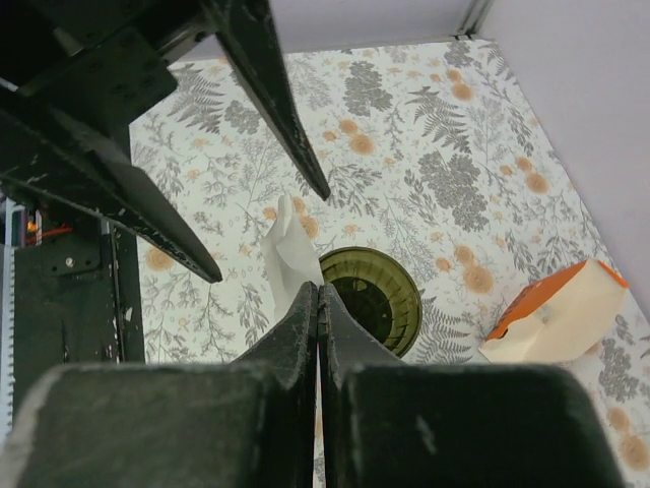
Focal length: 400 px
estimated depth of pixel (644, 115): 0.548 m
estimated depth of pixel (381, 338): 0.360 m
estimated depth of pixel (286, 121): 0.145 m
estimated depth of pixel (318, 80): 0.698 m
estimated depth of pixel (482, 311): 0.564 m
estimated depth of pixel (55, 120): 0.122 m
